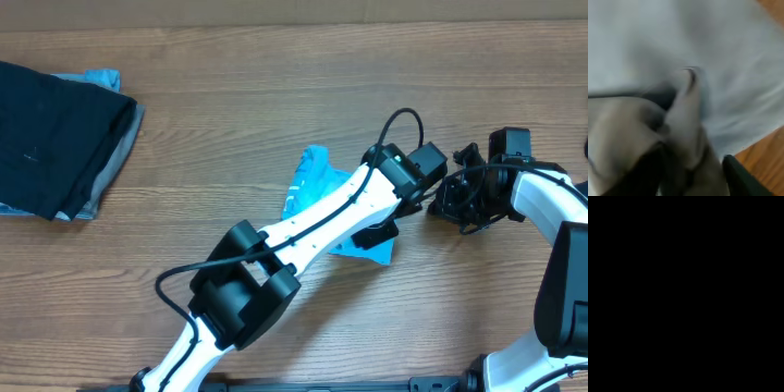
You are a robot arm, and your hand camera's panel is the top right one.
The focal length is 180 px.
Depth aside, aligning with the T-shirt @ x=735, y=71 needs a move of 3.1 centimetres right and 3.5 centimetres up.
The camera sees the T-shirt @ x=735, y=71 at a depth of 12.4 centimetres.
